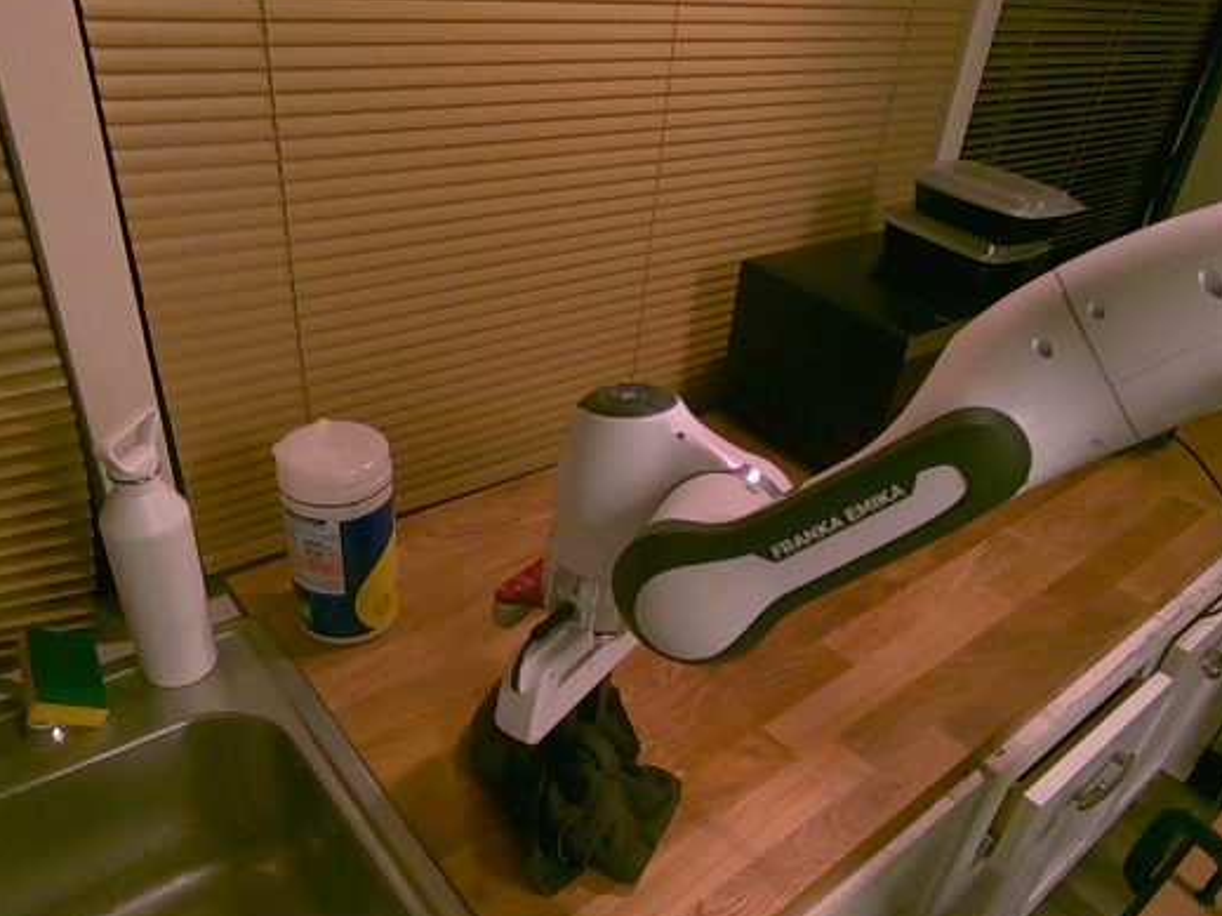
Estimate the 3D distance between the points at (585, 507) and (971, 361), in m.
0.27
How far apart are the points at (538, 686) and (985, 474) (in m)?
0.34
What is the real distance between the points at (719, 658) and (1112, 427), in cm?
25.6
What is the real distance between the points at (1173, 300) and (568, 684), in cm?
46.1
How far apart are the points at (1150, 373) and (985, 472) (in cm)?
9.5
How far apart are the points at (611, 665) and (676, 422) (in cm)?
23.7
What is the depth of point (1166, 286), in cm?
47.9
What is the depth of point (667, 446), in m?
0.64
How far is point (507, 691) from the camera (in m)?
0.69
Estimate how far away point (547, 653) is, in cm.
68.1
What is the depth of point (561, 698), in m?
0.71
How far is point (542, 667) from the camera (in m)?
0.68
